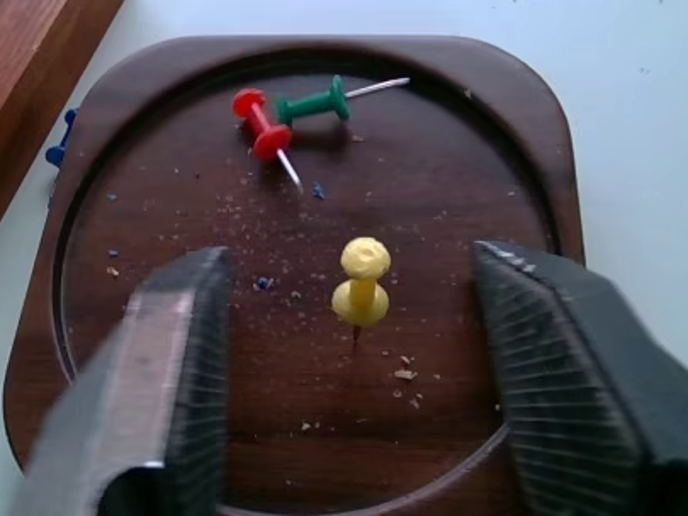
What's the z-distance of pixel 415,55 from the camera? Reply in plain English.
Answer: About 12.5 centimetres from the camera.
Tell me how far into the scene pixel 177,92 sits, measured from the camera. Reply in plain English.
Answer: Pixel 177,92 sits about 12.5 centimetres away.
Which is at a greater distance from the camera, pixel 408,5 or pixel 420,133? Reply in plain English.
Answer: That's pixel 408,5.
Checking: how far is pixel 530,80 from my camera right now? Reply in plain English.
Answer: Pixel 530,80 sits about 12.2 centimetres away.
